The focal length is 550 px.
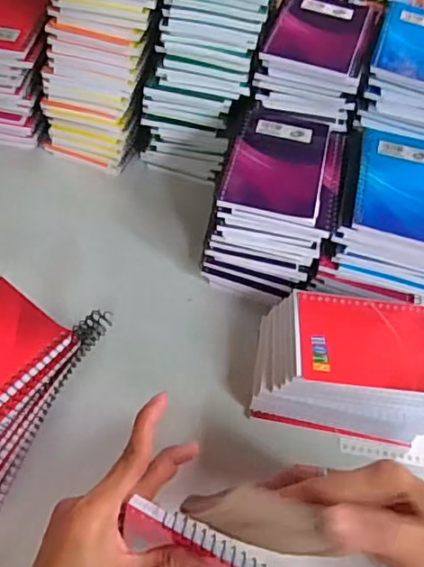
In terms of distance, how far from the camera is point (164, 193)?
1.981ft

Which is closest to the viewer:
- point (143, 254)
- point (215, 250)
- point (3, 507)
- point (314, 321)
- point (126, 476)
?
point (126, 476)

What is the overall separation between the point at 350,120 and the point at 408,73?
0.068m

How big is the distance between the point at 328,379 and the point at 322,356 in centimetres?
1.8

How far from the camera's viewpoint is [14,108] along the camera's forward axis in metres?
0.569

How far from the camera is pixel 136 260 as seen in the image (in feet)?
1.800

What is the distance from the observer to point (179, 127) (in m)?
0.577

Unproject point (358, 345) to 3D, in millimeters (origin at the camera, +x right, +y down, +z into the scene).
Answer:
(113, 47, 439)

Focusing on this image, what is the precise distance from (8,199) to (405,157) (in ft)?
1.298

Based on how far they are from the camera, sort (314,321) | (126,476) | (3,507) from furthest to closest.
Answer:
1. (314,321)
2. (3,507)
3. (126,476)

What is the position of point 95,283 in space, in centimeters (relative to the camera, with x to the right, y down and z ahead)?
(-11.0, 0.0, 52.2)

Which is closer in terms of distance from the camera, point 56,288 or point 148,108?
point 56,288

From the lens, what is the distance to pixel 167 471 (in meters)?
0.372

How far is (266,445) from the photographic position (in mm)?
449

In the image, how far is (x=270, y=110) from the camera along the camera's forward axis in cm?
52.8

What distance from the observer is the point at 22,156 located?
0.609 m

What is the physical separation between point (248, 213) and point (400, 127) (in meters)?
0.184

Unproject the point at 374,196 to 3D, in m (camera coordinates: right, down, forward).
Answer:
(0.136, -0.074, 0.468)

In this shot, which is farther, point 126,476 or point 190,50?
point 190,50

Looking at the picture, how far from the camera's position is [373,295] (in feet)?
1.659

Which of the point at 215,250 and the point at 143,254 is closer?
the point at 215,250

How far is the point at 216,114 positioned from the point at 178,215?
0.371 feet

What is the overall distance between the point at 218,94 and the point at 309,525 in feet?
1.287
